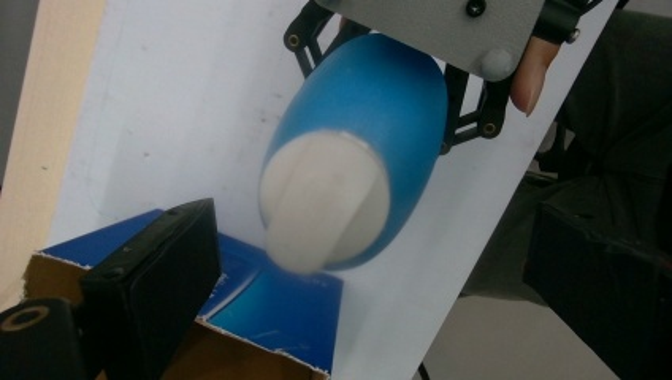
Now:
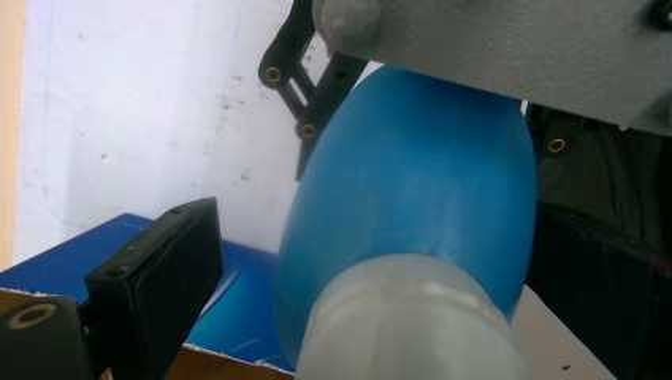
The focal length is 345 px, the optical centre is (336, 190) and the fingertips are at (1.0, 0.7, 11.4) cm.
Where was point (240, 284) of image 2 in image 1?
[260, 281]
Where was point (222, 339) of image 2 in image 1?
[246, 326]
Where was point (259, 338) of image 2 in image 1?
[277, 330]
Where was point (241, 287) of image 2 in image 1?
[262, 284]
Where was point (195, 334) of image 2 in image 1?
[221, 319]
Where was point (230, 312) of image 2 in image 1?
[253, 304]
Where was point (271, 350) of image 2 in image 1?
[289, 342]
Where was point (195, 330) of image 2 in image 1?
[220, 316]
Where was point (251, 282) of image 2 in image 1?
[270, 281]
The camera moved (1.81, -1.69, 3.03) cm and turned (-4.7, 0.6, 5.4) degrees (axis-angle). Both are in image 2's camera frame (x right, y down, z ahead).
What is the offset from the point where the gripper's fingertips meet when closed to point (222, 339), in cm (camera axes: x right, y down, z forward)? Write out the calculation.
In image 1: (246, 326)
Lens distortion: small
With the camera's turn undone = (246, 326) rotated by (4.7, -0.6, -5.4) degrees = (256, 302)
Parallax in y = 302 - 339 = -37 px
Pixels from centre = 302 - 190 = 112 px
Depth = (focal length · move down - pixels from centre · move ahead) / parallax = (345 · (-1.69) - 112 · 3.03) / (-37) = (-583.05 - 339.36) / (-37) = -922.41 / (-37) = 24.9 cm
Right of the camera = (x - centre x) · depth / focal length = (222 - 336) · 24.9 / 345 = -8.2 cm
Down from the camera = (y - centre y) · depth / focal length = (339 - 190) · 24.9 / 345 = 10.8 cm
Offset = (right, down, depth) - fingertips = (-8.2, 10.8, 24.9) - (1.0, 0.7, 11.4) = (-9.2, 10.1, 13.5) cm
Between the fingers? no
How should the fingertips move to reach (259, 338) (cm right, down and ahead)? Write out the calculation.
In image 1: (277, 330)
Lens distortion: small
With the camera's turn undone = (277, 330) rotated by (4.7, -0.6, -5.4) degrees = (287, 303)
Parallax in y = 303 - 338 = -35 px
Pixels from centre = 303 - 190 = 113 px
Depth = (focal length · move down - pixels from centre · move ahead) / parallax = (345 · (-1.69) - 113 · 3.03) / (-35) = (-583.05 - 342.39) / (-35) = -925.44 / (-35) = 26.4 cm
Right of the camera = (x - centre x) · depth / focal length = (259 - 336) · 26.4 / 345 = -5.9 cm
Down from the camera = (y - centre y) · depth / focal length = (338 - 190) · 26.4 / 345 = 11.3 cm
Offset = (right, down, depth) - fingertips = (-5.9, 11.3, 26.4) - (1.0, 0.7, 11.4) = (-6.9, 10.6, 15.0) cm
Between the fingers? no
